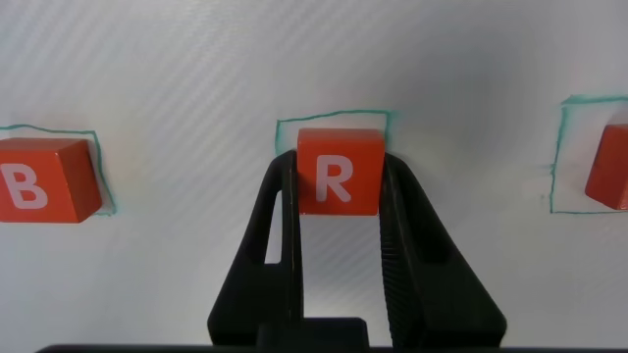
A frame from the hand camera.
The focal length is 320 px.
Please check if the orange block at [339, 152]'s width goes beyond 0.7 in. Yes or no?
Yes

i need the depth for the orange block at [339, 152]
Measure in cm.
10.7 cm

